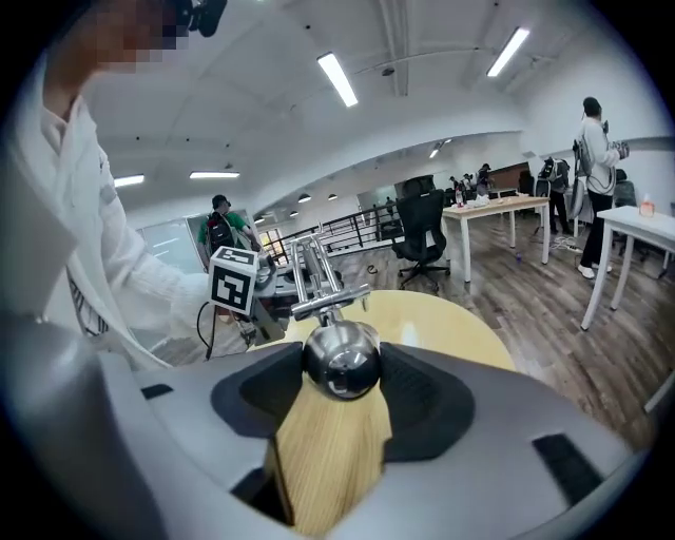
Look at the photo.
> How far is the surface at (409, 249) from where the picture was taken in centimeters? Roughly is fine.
152 cm, roughly.
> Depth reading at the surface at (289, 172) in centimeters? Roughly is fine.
Its depth is about 391 cm.
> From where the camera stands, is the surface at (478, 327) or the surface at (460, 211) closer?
Going with the surface at (478, 327).
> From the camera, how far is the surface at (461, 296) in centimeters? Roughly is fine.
I'd say 129 cm.
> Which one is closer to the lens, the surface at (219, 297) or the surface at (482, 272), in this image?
The surface at (219, 297), by the look of it.
